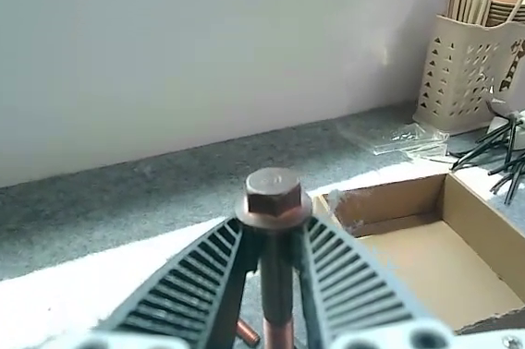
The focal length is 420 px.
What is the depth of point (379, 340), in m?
0.076
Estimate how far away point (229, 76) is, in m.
0.509
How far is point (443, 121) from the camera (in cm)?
59.4
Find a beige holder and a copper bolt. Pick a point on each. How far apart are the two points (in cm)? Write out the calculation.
Beige holder: at (473, 60), depth ≈ 56.2 cm
Copper bolt: at (245, 332), depth ≈ 30.0 cm
Offset across the image ≈ 37.8 cm
Depth offset = 56.2 - 30.0 = 26.2 cm
Straight-line distance = √(offset across the image² + depth offset²) = √(37.8² + 26.2²) = 46.0 cm
